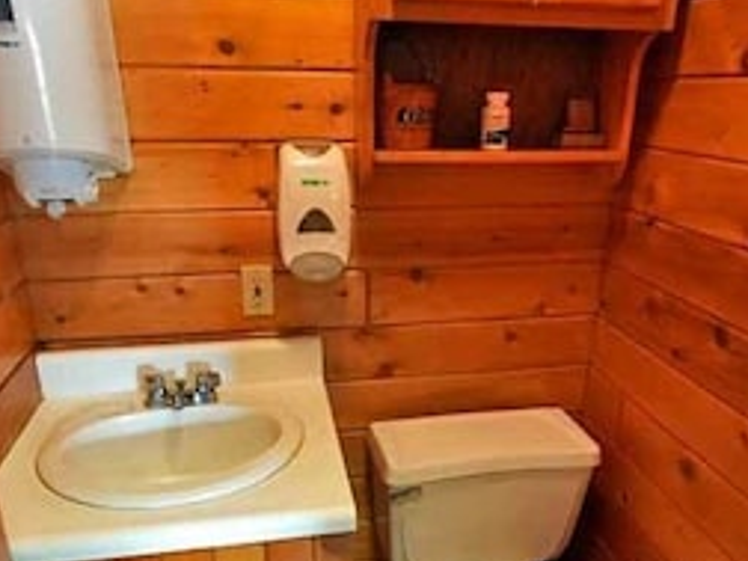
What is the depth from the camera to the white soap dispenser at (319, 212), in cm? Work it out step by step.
Opposite edges: (314, 142), (314, 282)
True span across the view ≈ 27.2 cm
Apparent span = 282 − 142 = 140 px
Focal length ≈ 680 px
Depth = focal length × true span ÷ apparent span = 680 × 27.2 ÷ 140 = 132.1 cm
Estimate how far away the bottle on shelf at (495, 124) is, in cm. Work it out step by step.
Opposite edges: (497, 89), (494, 151)
True span across the view ≈ 12.3 cm
Apparent span = √((497 − 494)² + (151 − 89)²) = 62 px
Depth = focal length × true span ÷ apparent span = 680 × 12.3 ÷ 62 = 134.9 cm
